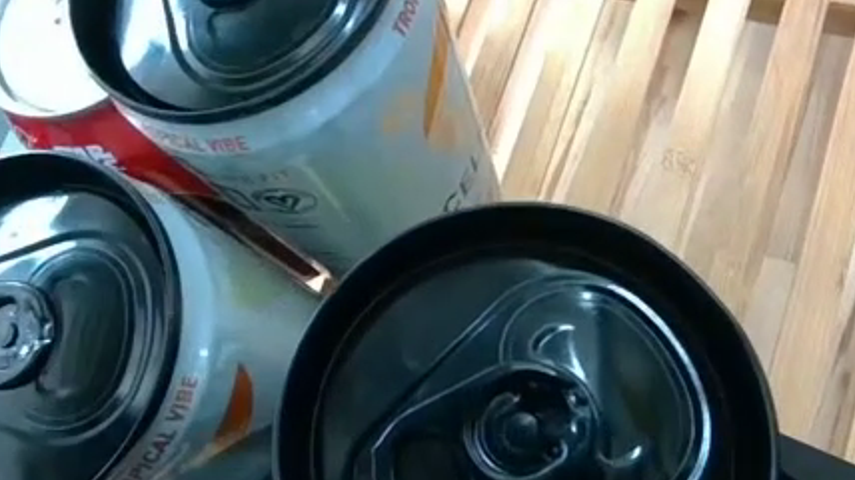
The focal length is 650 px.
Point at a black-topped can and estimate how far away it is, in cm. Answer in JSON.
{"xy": [524, 433], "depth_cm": 7.8}
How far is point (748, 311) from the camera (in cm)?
21.9
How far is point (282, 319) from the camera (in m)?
0.110
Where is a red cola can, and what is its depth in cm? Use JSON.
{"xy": [36, 83], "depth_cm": 13.7}
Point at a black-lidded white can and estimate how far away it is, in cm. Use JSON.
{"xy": [72, 329], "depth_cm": 8.5}
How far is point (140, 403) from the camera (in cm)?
8.1
